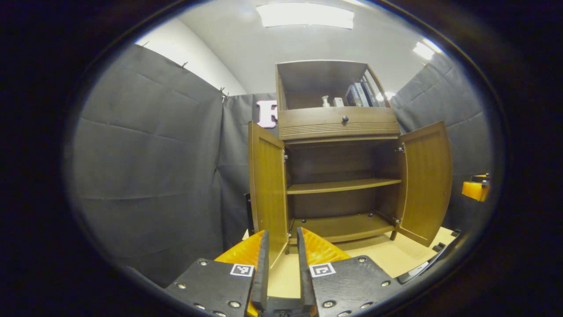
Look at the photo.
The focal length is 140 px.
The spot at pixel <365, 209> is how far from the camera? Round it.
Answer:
83 cm.
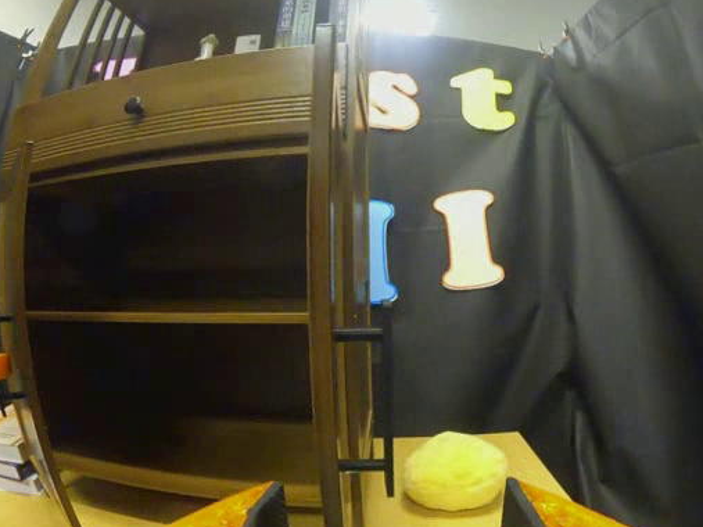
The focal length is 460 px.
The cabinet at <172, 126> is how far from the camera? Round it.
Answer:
51 cm.
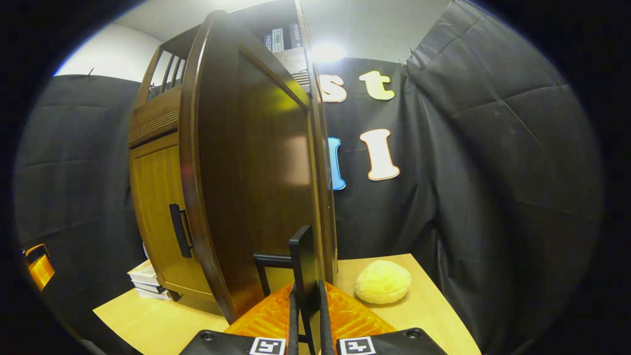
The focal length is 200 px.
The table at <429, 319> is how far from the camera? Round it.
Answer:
33 cm.
